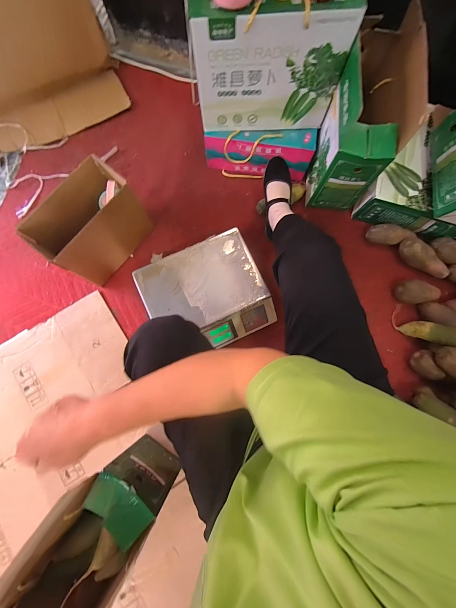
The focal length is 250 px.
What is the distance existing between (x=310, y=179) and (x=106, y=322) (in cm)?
80.4

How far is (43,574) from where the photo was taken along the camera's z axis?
1.799ft

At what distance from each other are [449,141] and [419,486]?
2.967 ft

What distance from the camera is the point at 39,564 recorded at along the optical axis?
0.517 meters

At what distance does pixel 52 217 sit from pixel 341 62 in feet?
2.661

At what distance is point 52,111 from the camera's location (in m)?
0.927

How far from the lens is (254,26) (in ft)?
1.693

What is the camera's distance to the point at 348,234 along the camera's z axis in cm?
88.8

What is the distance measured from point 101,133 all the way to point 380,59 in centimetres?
94.3

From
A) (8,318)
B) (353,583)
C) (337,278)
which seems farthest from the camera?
(8,318)

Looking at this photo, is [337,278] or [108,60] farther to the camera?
[108,60]

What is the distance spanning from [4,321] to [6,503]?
1.721 feet

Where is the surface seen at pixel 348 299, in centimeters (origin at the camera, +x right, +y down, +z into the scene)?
(21.2, -0.8, 44.1)

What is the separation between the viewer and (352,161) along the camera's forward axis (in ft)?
2.028

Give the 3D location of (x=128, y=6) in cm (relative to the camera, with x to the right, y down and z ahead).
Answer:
(-33.6, -100.7, 84.8)

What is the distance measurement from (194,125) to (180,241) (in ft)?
1.451

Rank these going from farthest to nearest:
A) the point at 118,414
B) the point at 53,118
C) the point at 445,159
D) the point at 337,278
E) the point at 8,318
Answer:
1. the point at 53,118
2. the point at 8,318
3. the point at 445,159
4. the point at 337,278
5. the point at 118,414

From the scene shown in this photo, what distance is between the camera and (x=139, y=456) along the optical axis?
0.595 m

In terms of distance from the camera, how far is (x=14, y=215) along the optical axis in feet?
2.852

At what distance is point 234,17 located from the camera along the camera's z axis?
506mm

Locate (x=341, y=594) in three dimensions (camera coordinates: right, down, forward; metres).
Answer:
(0.060, 0.153, 0.132)

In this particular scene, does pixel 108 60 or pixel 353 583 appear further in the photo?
pixel 108 60

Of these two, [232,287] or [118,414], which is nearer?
[118,414]
